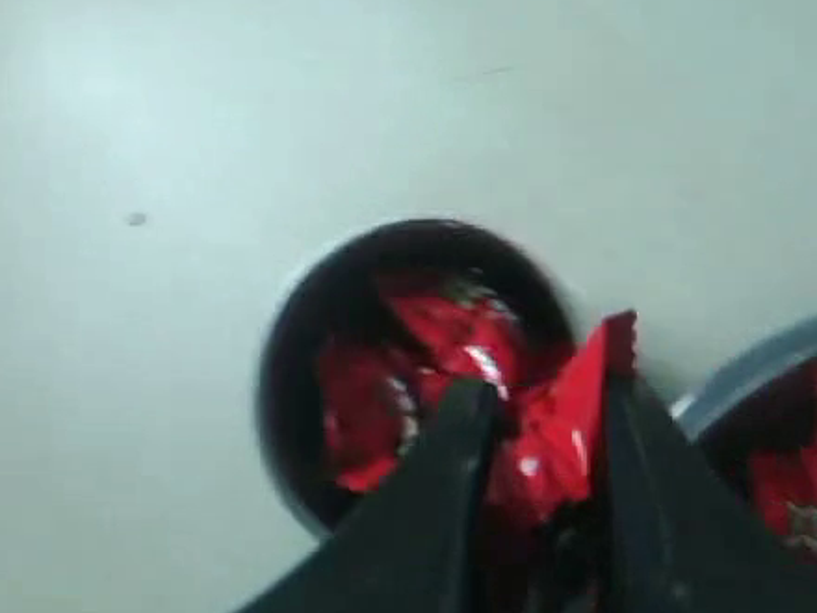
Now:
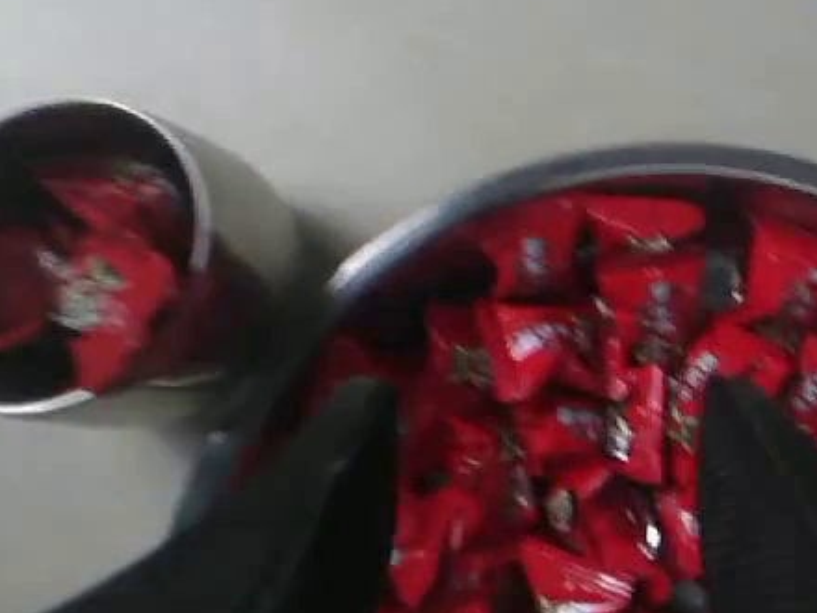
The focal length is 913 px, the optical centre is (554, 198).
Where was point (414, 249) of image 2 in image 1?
[742, 389]
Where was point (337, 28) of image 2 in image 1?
[613, 143]
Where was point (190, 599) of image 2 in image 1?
on the gripper
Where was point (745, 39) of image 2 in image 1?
out of view
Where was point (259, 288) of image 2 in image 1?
hidden
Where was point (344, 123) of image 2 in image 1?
[622, 241]
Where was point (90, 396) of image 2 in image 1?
hidden
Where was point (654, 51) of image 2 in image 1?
out of view
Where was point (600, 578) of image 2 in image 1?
out of view
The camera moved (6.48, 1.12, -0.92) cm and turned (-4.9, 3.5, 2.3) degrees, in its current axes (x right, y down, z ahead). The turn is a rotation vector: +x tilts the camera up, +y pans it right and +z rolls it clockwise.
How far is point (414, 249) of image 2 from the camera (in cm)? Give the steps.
Match in image 1: (742, 389)
Lens distortion: small
Corrected for the turn = (742, 389) rotated by (4.9, -3.5, -2.3) degrees = (688, 301)
Disparity in x = 688 - 414 = 274 px
Pixels from centre = 688 - 554 = 134 px
Depth = (focal length · move right - pixels from centre · move ahead) / disparity = (913 · 6.48 - 134 · (-0.92)) / 274 = (5916.24 - (-123.28)) / 274 = 6039.52 / 274 = 22.0 cm
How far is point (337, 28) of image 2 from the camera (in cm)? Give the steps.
Match in image 1: (613, 143)
Lens distortion: small
Corrected for the turn = (613, 143) rotated by (4.9, -3.5, -2.3) degrees = (554, 63)
Disparity in x = 554 - 337 = 217 px
Pixels from centre = 554 - 554 = 0 px
Depth = (focal length · move right - pixels from centre · move ahead) / disparity = (913 · 6.48 - 0 · (-0.92)) / 217 = (5916.24 - 0) / 217 = 5916.24 / 217 = 27.3 cm
